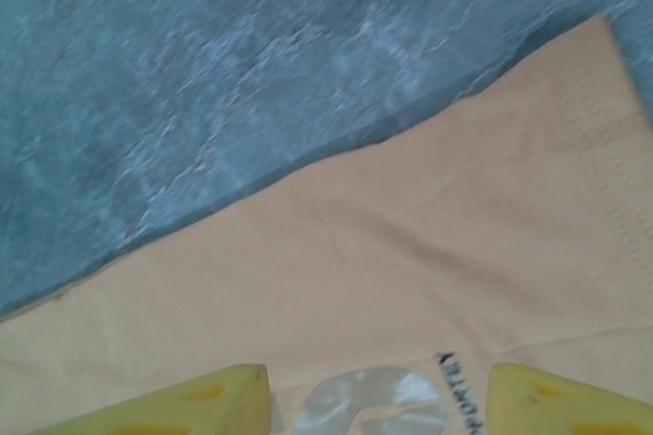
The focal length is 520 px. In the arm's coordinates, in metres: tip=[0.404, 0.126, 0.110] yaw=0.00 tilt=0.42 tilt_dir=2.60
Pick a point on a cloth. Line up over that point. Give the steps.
Cloth: pixel (523, 229)
Where the gripper would land: (473, 235)
Gap right in the image ≈ 0.016 m
Gap up in the image ≈ 0.004 m
Image right, in the arm's axes = (cos(yaw), sin(yaw)) = (cos(0.00), sin(0.00)) = (1.000, 0.000)
Image up, in the arm's axes = (-sin(yaw), cos(yaw)) = (0.000, 1.000)
Move = gap right × image right + gap up × image up = 0.016 × (1.000, 0.000) + 0.004 × (0.000, 1.000) = (0.016, 0.004) m
Goal = tip + move = (0.404, 0.126) + (0.016, 0.004) = (0.420, 0.130) m
Distance to move = √(0.016² + 0.004²) = 0.016 m
Lined up before the move (within 0.02 m)? 0.016 < 0.02, so yes
